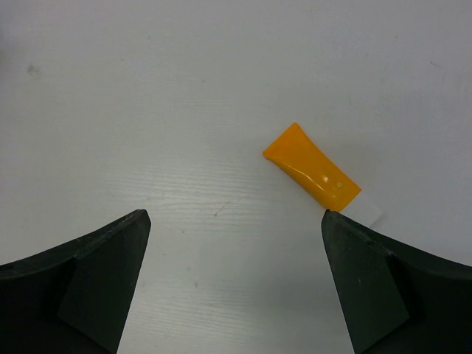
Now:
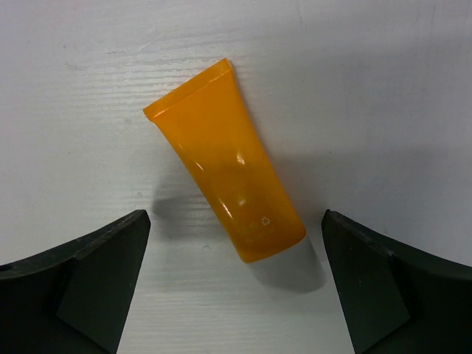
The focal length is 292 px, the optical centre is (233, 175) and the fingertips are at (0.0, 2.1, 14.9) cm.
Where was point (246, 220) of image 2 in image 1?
[330, 187]
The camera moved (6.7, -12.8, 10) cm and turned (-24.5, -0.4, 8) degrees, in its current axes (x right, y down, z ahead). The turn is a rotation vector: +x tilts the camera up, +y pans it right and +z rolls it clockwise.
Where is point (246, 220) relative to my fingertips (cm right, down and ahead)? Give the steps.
In image 1: (330, 187)
Lens distortion: small
Corrected for the turn = (330, 187) rotated by (24.5, 0.4, -8) degrees = (333, 41)
Parallax in y = 41 - 220 = -179 px
Pixels from centre = 41 - 175 = -134 px
Depth = (focal length * move down - pixels from centre * move ahead) / parallax = (292 * (-12.8) - (-134) * 10) / (-179) = (-3737.6 - (-1340)) / (-179) = -2397.6 / (-179) = 13.4 cm
Right of the camera = (x - centre x) * depth / focal length = (246 - 233) * 13.4 / 292 = 0.6 cm
Down from the camera = (y - centre y) * depth / focal length = (220 - 175) * 13.4 / 292 = 2.1 cm
Offset = (right, down, depth) - fingertips = (0.6, 2.1, 13.4) - (0.0, 2.1, 14.9) = (0.6, 0.0, -1.5) cm
Would closing now pinch that exact spot? maybe
